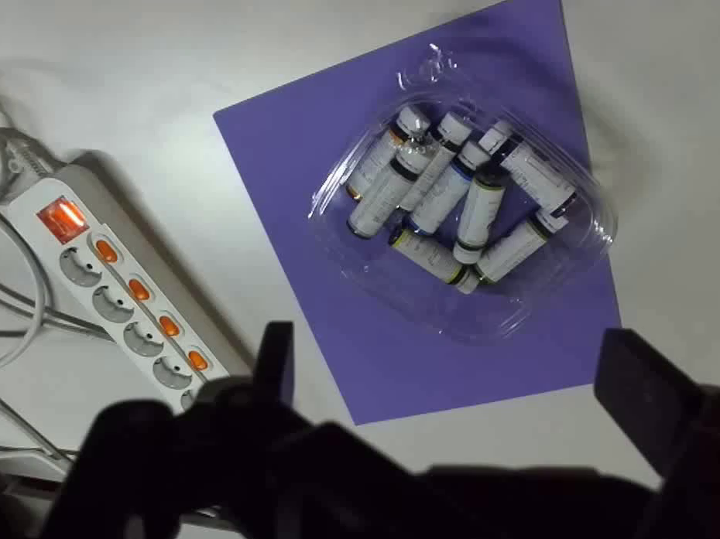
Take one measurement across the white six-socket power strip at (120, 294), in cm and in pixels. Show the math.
True size ≈ 8.4 cm
Edge pixels: (92, 317), (163, 260)
Size in pixels = √((163 - 92)² + (317 - 260)²) = 91 px
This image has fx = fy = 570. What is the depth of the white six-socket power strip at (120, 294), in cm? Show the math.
Distance = focal length × true size / size in pixels = 570 × 8.4 / 91 = 52.6 cm
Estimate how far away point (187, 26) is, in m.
0.42
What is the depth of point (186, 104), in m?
0.45
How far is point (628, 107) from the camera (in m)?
0.40
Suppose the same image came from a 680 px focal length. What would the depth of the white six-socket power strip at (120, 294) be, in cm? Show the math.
Distance = focal length × true size / size in pixels = 680 × 8.4 / 91 = 62.8 cm
